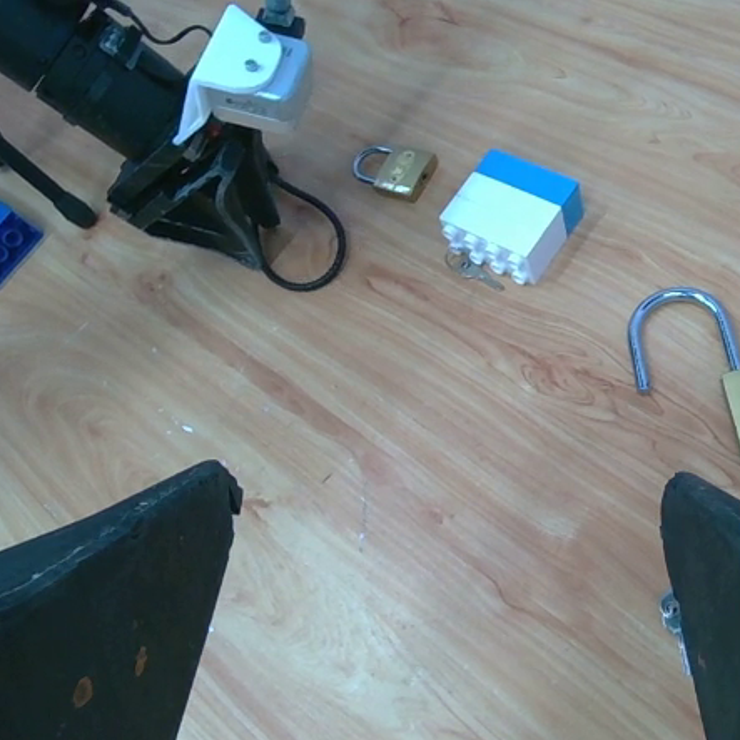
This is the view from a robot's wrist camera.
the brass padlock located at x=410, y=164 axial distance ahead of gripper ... 34.4 cm
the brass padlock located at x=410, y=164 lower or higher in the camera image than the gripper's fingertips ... Higher
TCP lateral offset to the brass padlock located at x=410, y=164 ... Left by 3.8 cm
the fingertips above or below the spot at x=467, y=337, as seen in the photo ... Below
